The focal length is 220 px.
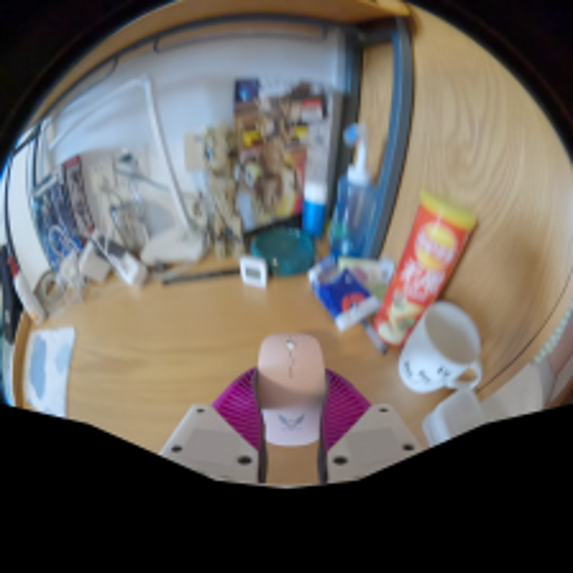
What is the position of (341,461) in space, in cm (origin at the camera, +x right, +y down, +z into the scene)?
(2.0, 6.6, 6.2)

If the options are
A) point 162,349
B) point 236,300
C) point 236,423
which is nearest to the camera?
point 236,423

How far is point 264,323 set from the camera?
0.326 metres

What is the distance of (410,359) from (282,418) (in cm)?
18.7

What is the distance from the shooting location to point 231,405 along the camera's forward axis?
0.098m

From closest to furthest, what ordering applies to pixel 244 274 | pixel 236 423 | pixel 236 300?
pixel 236 423 → pixel 236 300 → pixel 244 274

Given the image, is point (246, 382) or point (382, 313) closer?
point (246, 382)

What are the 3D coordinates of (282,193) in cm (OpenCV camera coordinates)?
(-0.9, -19.4, 44.1)

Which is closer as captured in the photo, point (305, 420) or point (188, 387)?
point (305, 420)

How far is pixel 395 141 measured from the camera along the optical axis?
262 mm

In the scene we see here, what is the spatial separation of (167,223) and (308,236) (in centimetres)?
34.5

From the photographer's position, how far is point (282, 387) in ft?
0.411

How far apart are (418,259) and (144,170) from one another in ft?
1.810

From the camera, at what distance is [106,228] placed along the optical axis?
43.8 centimetres

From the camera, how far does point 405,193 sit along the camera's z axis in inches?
12.25

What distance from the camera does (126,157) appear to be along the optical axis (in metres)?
0.337

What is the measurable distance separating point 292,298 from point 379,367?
0.176m

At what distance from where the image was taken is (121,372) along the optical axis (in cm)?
23.9

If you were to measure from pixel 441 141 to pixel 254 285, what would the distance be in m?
0.385

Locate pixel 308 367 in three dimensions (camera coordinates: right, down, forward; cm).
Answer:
(1.3, 5.1, 13.4)

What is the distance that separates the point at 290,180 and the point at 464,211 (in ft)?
1.122

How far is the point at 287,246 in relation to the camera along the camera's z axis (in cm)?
42.5

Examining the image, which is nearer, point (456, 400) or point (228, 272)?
point (456, 400)
